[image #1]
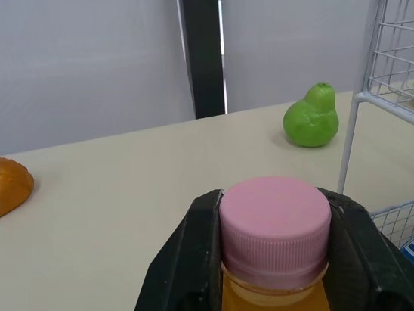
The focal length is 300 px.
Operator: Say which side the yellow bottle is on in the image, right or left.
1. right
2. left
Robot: 1.
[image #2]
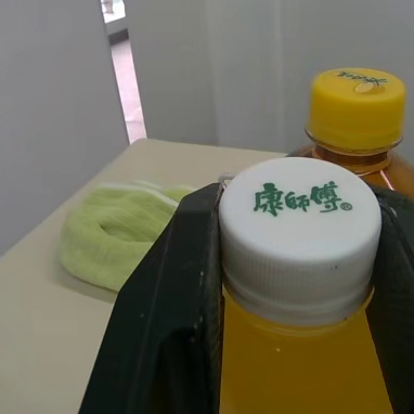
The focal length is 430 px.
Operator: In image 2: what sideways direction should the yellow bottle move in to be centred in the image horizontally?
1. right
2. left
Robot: 2.
